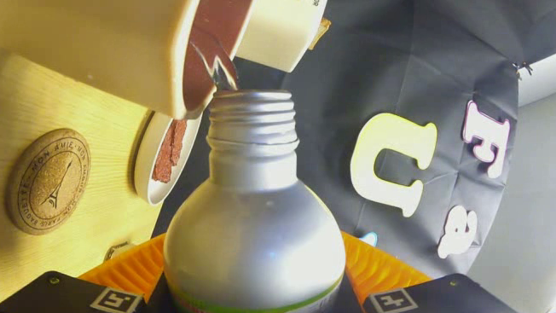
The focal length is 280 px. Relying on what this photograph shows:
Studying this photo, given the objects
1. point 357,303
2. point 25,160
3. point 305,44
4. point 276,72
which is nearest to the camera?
point 357,303

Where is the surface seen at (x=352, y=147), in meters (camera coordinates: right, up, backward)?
(0.205, 0.026, -0.749)

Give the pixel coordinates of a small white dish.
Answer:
(165, 155)

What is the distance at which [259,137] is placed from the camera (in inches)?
3.30

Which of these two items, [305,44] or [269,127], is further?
[305,44]

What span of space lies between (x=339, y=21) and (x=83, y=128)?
0.778 metres

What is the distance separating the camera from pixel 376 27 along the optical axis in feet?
2.469

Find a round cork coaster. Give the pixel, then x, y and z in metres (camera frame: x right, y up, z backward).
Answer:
(48,181), at (-0.156, -0.027, -0.144)

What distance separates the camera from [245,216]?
8.4 cm

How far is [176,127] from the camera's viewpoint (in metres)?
0.373

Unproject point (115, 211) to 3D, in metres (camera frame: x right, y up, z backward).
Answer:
(-0.200, -0.086, -0.303)

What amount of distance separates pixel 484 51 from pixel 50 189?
1374 mm

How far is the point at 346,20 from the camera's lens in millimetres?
733

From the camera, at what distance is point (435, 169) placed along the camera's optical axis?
820 millimetres

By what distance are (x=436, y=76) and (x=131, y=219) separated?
966 millimetres

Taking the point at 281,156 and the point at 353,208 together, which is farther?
the point at 353,208

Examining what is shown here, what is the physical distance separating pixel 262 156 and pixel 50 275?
0.305ft

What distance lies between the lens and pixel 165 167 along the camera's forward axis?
1.251 feet

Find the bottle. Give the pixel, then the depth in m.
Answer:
(255, 246), 0.080 m

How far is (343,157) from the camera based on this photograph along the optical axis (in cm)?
74.6
